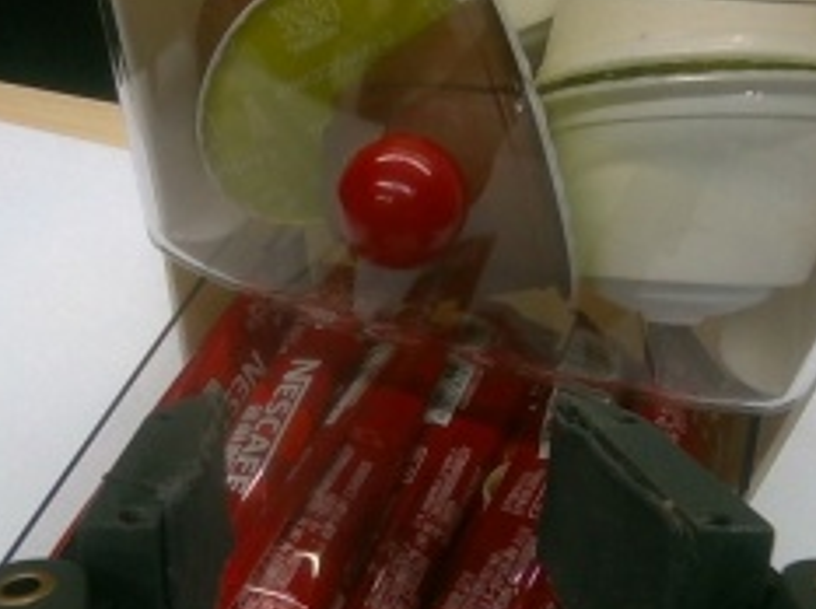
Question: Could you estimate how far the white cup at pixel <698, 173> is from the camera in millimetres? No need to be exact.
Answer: Around 107 mm

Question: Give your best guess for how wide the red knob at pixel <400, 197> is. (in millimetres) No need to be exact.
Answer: Around 17 mm

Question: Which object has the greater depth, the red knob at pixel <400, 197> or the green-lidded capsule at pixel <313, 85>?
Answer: The green-lidded capsule

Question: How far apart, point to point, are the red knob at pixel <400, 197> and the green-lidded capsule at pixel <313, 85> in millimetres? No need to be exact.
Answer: Around 37 mm

